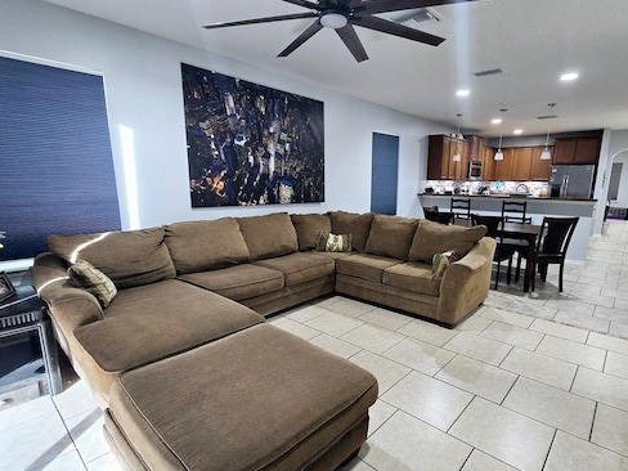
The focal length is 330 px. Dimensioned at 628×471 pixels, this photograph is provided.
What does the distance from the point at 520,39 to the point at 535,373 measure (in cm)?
282

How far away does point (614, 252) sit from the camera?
5963 millimetres

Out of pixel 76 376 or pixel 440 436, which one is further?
pixel 76 376

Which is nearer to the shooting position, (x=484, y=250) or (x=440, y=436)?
(x=440, y=436)

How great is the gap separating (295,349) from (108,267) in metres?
1.77

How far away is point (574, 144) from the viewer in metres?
7.27

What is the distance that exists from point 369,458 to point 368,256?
8.16 feet

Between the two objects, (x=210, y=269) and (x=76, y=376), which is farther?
(x=210, y=269)

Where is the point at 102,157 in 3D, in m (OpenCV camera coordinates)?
(-1.78, -0.65, 3.01)

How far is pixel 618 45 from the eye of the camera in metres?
2.82

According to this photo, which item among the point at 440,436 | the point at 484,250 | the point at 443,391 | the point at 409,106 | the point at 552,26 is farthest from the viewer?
the point at 409,106

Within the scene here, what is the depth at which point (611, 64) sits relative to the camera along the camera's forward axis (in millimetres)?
3272

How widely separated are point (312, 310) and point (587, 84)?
4.41m

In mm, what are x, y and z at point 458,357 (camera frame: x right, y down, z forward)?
(1145, 959, 2473)

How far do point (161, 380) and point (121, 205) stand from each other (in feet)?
7.13

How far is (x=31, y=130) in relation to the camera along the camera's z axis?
2690 millimetres

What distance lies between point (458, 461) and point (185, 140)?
3.45 metres

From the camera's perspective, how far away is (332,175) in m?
4.99

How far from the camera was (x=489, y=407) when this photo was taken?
1904 millimetres

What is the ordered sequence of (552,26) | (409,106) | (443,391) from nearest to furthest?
(443,391)
(552,26)
(409,106)

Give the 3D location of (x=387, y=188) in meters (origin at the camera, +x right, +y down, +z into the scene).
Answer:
(1.43, -0.87, 6.17)

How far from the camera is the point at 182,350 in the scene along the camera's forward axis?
1.83m

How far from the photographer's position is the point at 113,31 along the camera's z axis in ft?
9.89
